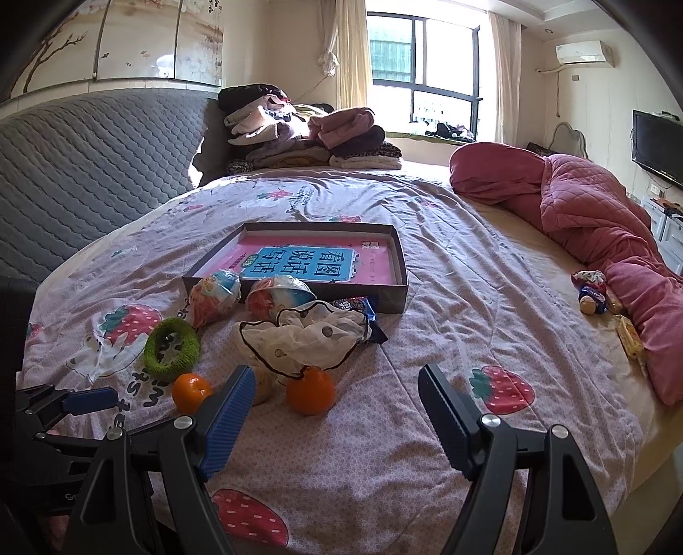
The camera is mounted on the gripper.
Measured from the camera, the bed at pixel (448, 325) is 29 centimetres away.
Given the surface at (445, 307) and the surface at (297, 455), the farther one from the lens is the surface at (445, 307).
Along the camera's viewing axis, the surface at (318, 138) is 124 centimetres out.
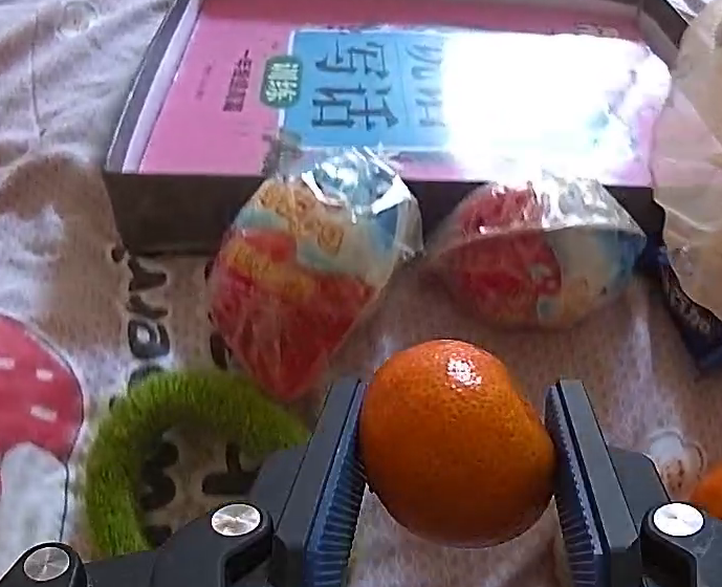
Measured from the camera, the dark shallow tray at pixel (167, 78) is 30 centimetres away.
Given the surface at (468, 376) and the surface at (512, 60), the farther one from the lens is the surface at (512, 60).
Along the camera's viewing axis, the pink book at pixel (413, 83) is 32 centimetres out.
